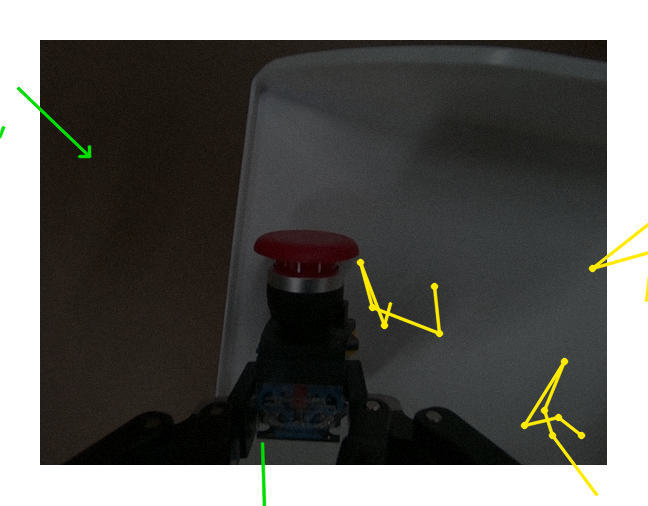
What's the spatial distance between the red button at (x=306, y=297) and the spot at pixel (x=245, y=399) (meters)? 0.04 m
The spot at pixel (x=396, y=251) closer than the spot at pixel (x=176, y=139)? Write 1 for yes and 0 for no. 1
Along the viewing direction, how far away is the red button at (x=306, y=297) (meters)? 0.12 m
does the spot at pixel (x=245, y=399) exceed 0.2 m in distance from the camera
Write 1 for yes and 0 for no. 0
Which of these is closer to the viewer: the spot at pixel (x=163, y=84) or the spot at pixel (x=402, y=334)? the spot at pixel (x=402, y=334)
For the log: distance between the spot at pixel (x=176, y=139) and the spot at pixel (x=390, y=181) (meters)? 0.22 m
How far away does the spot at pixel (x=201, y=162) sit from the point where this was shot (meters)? 0.29 m
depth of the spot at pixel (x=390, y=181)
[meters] 0.15 m
